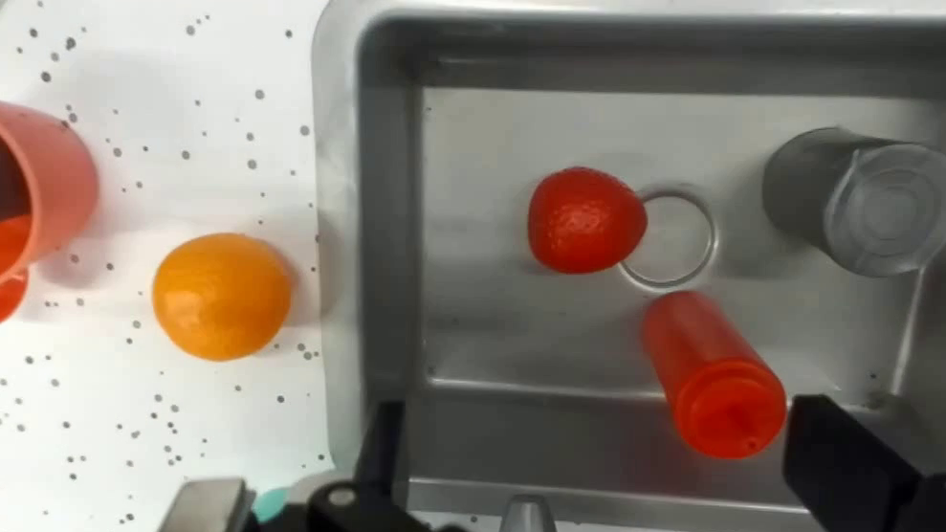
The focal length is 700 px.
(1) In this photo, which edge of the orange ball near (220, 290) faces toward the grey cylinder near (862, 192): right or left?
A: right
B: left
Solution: A
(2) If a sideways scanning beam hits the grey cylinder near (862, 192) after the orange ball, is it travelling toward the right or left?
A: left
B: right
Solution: B
